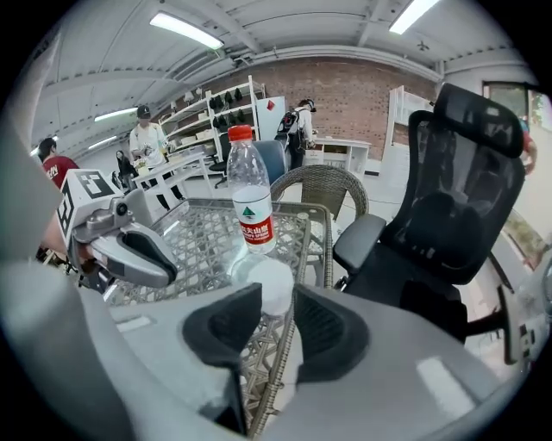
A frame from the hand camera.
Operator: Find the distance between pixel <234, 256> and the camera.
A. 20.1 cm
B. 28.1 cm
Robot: B.
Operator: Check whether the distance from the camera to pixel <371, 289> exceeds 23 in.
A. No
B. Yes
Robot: A.
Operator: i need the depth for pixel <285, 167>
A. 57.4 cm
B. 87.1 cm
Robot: B.
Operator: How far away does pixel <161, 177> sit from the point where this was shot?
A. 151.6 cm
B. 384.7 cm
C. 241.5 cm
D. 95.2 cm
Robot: D.
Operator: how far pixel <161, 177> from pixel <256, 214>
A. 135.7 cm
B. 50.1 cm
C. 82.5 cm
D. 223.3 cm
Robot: A.
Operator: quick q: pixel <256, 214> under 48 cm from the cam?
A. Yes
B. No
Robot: A.
